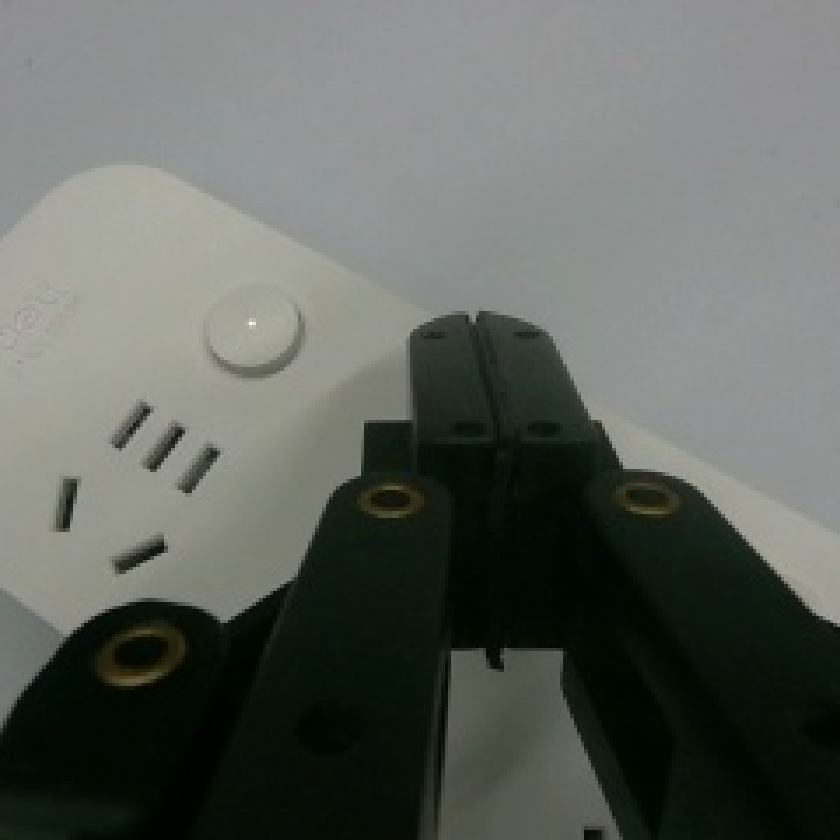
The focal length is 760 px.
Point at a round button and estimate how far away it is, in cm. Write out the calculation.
Position in the image: (257, 327)
Endpoints: (208, 332), (302, 332)
Size in pixels = 302 - 208 = 94 px
Actual size ≈ 1.5 cm
Distance from the camera = focal length · actual size / size in pixels = 760 · 1.5 / 94 = 12.1 cm
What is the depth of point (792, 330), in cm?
14.9
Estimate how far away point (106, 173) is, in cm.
13.1
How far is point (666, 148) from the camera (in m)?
0.17
